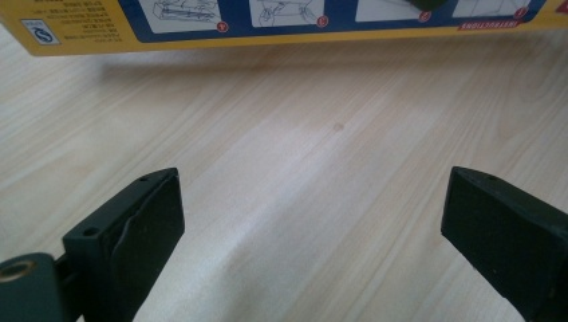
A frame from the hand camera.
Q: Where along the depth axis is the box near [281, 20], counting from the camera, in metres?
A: 0.162 m
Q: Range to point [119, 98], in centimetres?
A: 18.7 cm
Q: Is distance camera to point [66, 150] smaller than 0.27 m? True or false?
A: True
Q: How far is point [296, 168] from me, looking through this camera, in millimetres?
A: 167 mm
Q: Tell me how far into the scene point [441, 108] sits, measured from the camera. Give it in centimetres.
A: 18.7 cm
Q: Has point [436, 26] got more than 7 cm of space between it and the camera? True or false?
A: True
